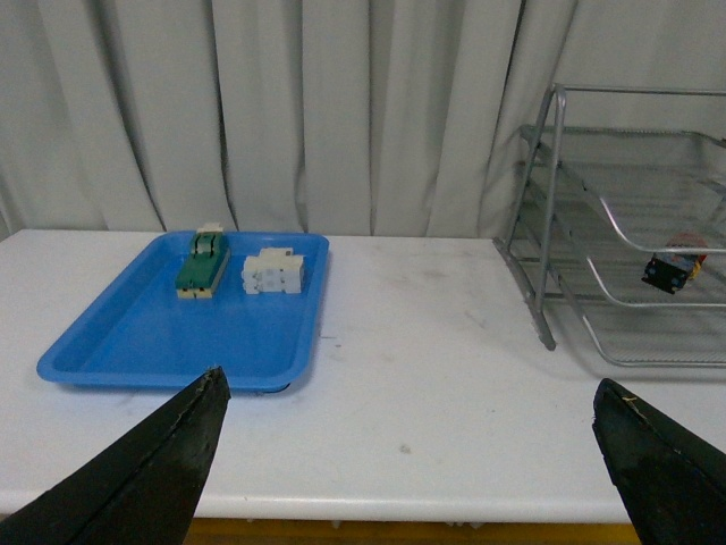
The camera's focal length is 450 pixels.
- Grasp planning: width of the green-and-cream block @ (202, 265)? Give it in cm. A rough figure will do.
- 5cm, roughly.
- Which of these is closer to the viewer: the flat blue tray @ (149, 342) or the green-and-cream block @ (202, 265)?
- That's the flat blue tray.
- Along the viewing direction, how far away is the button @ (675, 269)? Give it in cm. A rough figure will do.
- The depth is 46cm.
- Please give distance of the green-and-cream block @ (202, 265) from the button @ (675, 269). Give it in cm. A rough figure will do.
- My estimate is 56cm.
